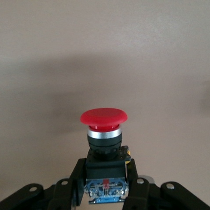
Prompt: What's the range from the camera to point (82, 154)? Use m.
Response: 0.367 m or so.

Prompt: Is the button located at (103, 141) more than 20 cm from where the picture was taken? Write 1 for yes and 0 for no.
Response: 0

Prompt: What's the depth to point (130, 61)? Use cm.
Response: Around 30.2 cm.

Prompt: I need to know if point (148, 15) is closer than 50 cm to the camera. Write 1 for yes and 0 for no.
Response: 1

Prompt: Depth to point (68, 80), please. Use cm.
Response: Maybe 31.7 cm.

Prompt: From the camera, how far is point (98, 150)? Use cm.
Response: The camera is 13.6 cm from point (98, 150).

